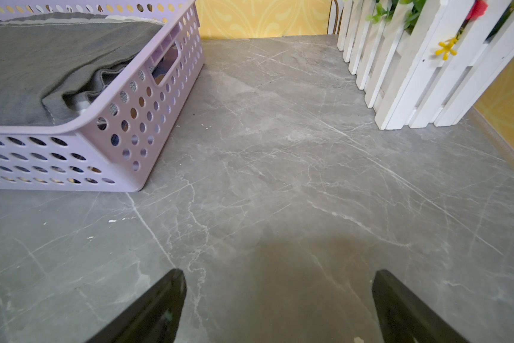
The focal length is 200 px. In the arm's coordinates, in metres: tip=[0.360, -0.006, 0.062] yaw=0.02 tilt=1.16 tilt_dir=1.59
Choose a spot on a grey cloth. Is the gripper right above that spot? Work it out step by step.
Grey cloth: pixel (49, 64)
Spot straight below the gripper: (275, 299)
Offset right in the picture ≈ -0.235 m
Offset up in the picture ≈ 0.185 m
Picture right, in the arm's axes = (cos(yaw), sin(yaw)) = (cos(0.02), sin(0.02)) = (1.000, 0.020)
Picture up, in the arm's axes = (-sin(yaw), cos(yaw)) = (-0.020, 1.000)
Move = offset right × picture right + offset up × picture up = -0.235 × (1.000, 0.020) + 0.185 × (-0.020, 1.000) = (-0.239, 0.180) m
Goal = tip + move = (0.360, -0.006) + (-0.239, 0.180) = (0.121, 0.174) m
Distance to move = √((-0.239)² + 0.180²) = 0.299 m
Lined up (within 0.02 m)? 0.299 ≥ 0.02, so no
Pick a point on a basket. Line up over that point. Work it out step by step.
Basket: pixel (97, 153)
Spot straight below the gripper: (275, 299)
Offset right in the picture ≈ -0.125 m
Offset up in the picture ≈ 0.074 m
Picture right, in the arm's axes = (cos(yaw), sin(yaw)) = (cos(0.02), sin(0.02)) = (1.000, 0.020)
Picture up, in the arm's axes = (-sin(yaw), cos(yaw)) = (-0.020, 1.000)
Move = offset right × picture right + offset up × picture up = -0.125 × (1.000, 0.020) + 0.074 × (-0.020, 1.000) = (-0.126, 0.071) m
Goal = tip + move = (0.360, -0.006) + (-0.126, 0.071) = (0.234, 0.065) m
Distance to move = √((-0.126)² + 0.071²) = 0.145 m
Lined up to begin with (within 0.02 m)? 0.145 ≥ 0.02, so no
